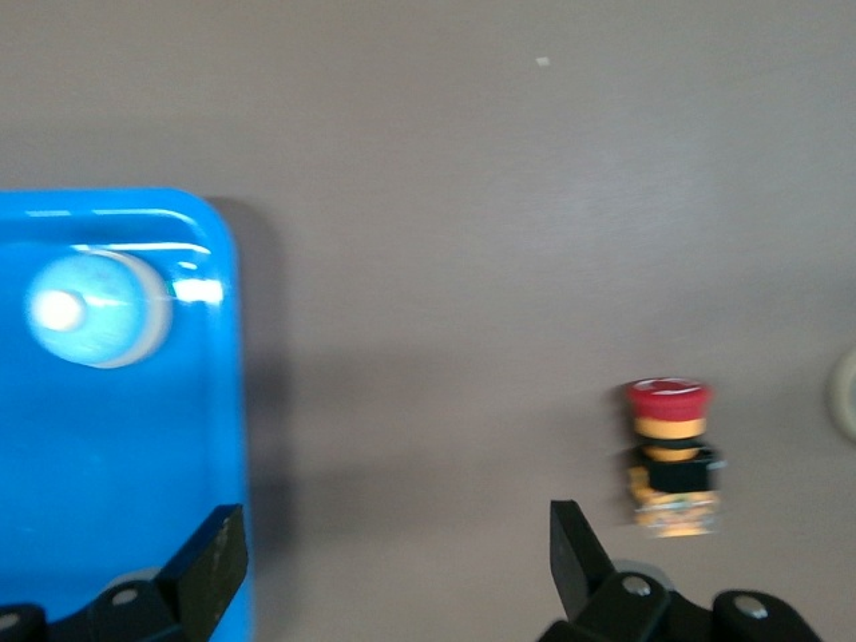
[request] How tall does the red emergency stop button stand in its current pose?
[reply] About 3.1 cm
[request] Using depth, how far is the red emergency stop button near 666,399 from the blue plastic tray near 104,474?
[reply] About 31.2 cm
